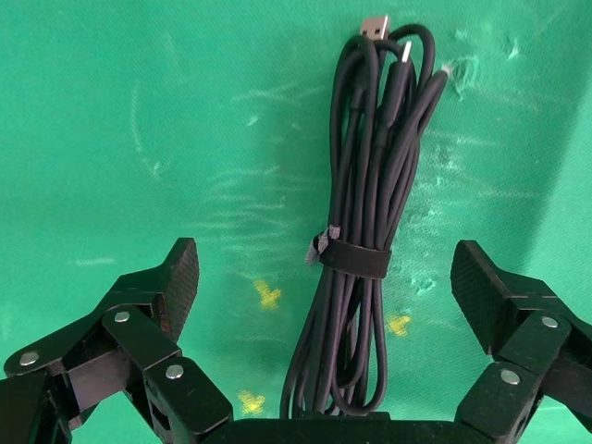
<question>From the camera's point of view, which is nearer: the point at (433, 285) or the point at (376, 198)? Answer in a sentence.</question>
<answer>The point at (376, 198) is the nearer one.</answer>
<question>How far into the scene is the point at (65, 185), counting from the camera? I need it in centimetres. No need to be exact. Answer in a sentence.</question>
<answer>That's 19 centimetres.</answer>
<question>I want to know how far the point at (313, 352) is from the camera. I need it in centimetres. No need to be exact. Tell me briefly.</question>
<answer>About 18 centimetres.</answer>
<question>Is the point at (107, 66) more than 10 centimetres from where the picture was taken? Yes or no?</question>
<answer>Yes.</answer>
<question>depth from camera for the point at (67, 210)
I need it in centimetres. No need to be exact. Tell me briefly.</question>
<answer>19 centimetres or so.</answer>
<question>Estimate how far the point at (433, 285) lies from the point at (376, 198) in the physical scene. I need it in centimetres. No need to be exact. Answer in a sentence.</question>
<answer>The distance is about 6 centimetres.</answer>
